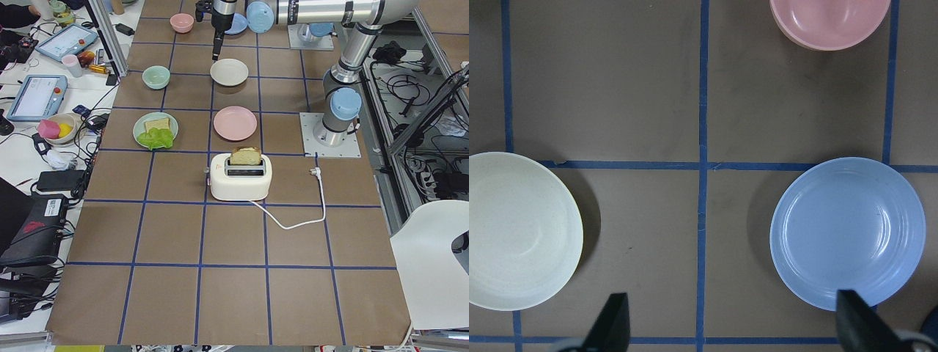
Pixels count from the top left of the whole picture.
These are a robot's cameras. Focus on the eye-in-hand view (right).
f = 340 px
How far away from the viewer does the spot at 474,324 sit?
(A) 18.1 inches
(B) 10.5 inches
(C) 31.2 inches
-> (A)
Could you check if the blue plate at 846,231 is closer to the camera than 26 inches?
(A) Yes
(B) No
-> (A)
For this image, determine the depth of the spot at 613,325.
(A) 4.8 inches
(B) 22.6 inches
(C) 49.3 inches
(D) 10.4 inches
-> (A)
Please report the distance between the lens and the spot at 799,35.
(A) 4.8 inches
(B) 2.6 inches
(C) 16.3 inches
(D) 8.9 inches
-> (C)
